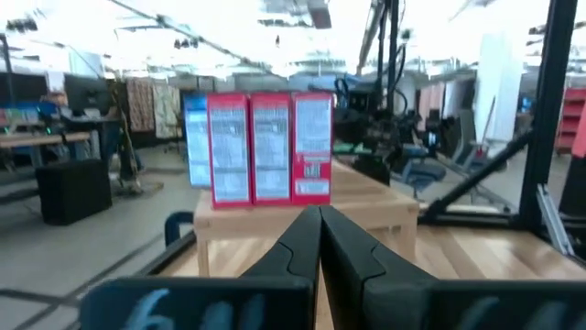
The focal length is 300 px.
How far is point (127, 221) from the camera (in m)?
2.99
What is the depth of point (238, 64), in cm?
465.5
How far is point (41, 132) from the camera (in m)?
3.14
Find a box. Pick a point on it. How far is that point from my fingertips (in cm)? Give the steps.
Where the fingertips would meet: at (322, 219), depth ≈ 11.0 cm
Box: at (312, 104), depth ≈ 30.8 cm
Forward = object depth - fingertip depth = 30.8 - 11.0 = 19.8 cm
Right of the fingertips ≈ 0.8 cm
Down from the fingertips ≈ -8.5 cm
Total distance = sqrt(forward^2 + right^2 + down^2) = sqrt(19.8^2 + 0.8^2 + (-8.5)^2) = 21.6 cm
